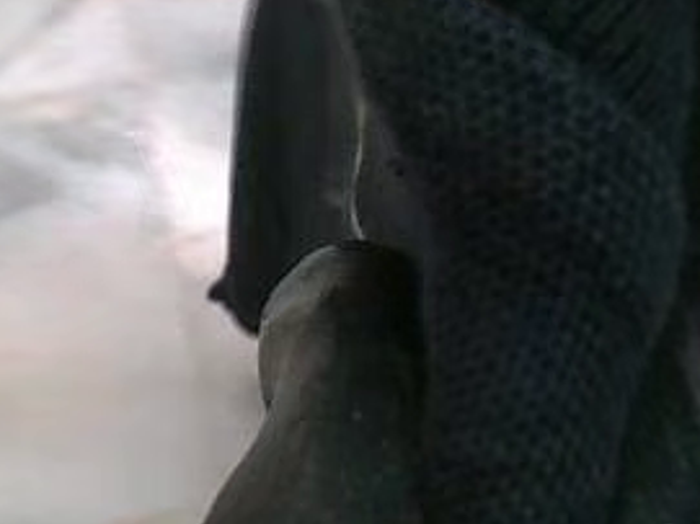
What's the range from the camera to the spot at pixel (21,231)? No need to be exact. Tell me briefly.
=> It's 83 centimeters away.
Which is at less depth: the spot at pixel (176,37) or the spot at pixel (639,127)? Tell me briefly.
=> The nearer one is the spot at pixel (639,127).
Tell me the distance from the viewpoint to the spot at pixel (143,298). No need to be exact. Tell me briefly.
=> I'd say 81 centimeters.
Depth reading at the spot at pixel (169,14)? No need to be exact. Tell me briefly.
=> About 90 centimeters from the camera.
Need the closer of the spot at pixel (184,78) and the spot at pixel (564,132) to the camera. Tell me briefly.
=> Pretty sure it's the spot at pixel (564,132).
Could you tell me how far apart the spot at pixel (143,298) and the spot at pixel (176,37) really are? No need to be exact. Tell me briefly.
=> I get 23 centimeters.
